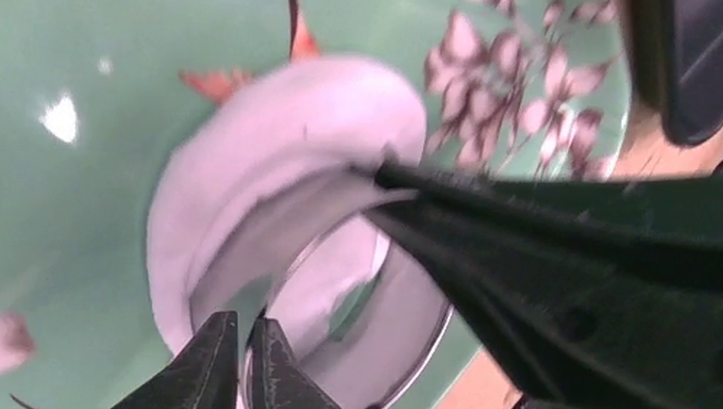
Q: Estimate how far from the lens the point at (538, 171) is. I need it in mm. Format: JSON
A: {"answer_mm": 275}
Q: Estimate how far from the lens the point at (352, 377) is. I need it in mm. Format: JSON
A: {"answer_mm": 212}
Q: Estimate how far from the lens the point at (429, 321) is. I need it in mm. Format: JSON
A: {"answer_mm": 216}
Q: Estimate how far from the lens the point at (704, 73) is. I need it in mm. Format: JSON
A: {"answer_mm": 326}
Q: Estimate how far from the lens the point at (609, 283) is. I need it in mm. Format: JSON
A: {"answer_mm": 137}
